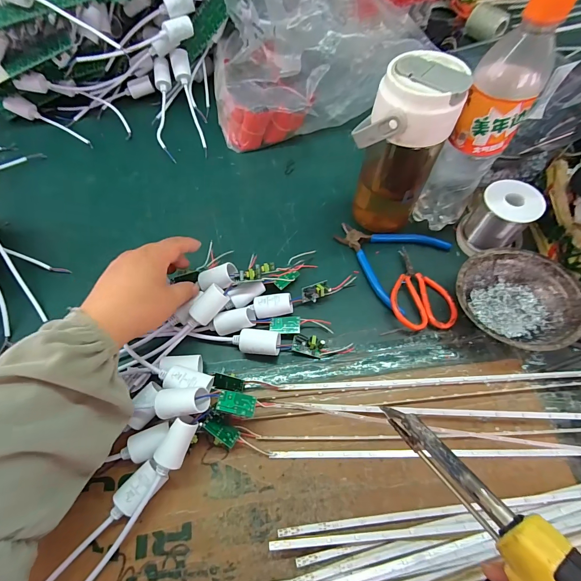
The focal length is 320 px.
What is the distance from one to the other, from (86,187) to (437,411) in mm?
590

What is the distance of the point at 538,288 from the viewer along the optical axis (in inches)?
16.09

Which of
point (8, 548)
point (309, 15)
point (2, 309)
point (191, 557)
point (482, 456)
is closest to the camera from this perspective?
point (8, 548)

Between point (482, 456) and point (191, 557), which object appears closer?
point (191, 557)

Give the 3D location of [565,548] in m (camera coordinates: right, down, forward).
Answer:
(0.153, 0.145, 0.177)

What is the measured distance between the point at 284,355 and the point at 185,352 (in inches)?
4.60

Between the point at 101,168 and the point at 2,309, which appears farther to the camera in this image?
the point at 101,168

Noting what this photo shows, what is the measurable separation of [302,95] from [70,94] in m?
0.427

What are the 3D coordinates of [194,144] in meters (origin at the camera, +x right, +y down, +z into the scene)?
(-0.168, -0.247, 0.563)

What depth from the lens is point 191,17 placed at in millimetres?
572

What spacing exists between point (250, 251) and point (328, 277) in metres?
0.113

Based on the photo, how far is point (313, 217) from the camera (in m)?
0.478

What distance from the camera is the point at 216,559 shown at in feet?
0.861

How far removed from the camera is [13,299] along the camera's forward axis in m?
0.385

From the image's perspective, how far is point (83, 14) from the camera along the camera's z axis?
524 mm

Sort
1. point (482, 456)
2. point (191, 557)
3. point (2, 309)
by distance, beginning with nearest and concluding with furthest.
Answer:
point (191, 557)
point (482, 456)
point (2, 309)

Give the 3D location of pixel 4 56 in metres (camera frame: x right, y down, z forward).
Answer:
(-0.462, -0.371, 0.520)

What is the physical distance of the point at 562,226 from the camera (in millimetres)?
417

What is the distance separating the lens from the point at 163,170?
0.531 meters

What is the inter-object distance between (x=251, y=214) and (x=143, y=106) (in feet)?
1.119

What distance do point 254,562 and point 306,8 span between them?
70.1 cm

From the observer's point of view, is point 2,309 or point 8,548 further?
point 2,309

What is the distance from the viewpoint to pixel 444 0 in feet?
2.538
